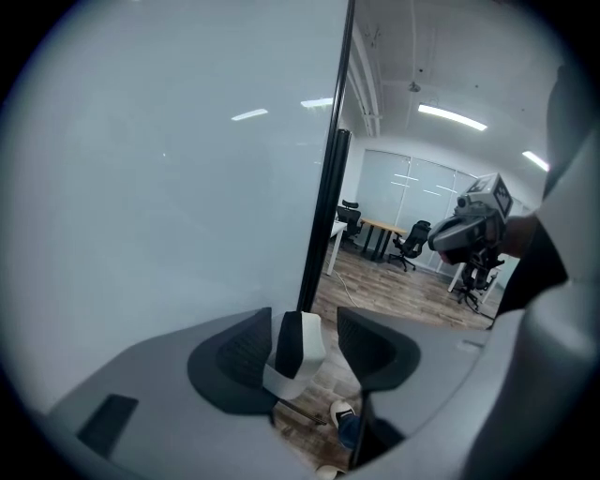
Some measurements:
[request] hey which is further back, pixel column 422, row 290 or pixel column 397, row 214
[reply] The farther one is pixel column 397, row 214.
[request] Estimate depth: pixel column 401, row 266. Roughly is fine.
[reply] I'd say 9 ft.
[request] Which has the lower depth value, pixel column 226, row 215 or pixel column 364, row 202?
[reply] Pixel column 226, row 215 is nearer the lens.
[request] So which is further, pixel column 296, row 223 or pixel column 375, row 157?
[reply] The more distant is pixel column 375, row 157.
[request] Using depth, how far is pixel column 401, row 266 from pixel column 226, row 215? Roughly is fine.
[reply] Around 11 ft, point to point.
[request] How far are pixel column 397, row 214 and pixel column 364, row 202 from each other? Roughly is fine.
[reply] Estimated: 3 ft.
